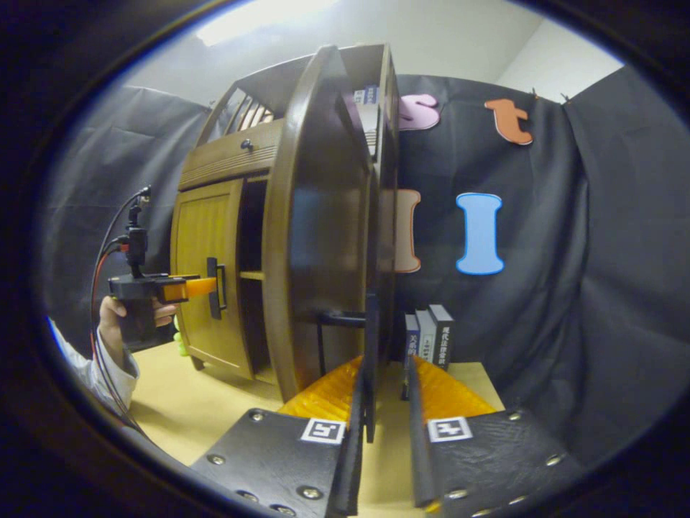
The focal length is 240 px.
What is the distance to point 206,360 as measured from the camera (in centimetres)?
50.8

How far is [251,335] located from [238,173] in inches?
15.98

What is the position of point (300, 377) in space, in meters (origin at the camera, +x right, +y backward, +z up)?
(-0.024, -0.098, -0.064)

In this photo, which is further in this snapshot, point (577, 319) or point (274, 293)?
point (577, 319)

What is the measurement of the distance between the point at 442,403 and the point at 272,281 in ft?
0.300

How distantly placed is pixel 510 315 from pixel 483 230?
355 millimetres

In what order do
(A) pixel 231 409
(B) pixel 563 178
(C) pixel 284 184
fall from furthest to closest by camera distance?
(B) pixel 563 178 > (A) pixel 231 409 > (C) pixel 284 184

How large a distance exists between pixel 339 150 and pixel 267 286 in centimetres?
13.1

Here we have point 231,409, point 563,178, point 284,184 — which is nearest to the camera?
point 284,184

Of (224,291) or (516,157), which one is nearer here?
(224,291)

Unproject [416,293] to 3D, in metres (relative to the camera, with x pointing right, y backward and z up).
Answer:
(0.232, -0.719, -0.128)

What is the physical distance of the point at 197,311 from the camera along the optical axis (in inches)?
19.55

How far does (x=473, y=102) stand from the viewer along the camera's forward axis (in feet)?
2.095

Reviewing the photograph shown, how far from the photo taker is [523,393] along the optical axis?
58.7cm

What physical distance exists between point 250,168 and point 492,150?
0.797 meters

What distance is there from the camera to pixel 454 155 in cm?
67.2

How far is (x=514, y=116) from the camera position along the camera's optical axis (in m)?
0.590

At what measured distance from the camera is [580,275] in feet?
1.703

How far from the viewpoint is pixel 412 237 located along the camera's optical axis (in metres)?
0.708

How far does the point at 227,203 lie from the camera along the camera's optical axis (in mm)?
455

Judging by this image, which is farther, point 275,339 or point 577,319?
point 577,319

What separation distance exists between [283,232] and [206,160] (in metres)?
0.573

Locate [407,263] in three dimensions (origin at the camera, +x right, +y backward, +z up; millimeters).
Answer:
(200, -714, -17)
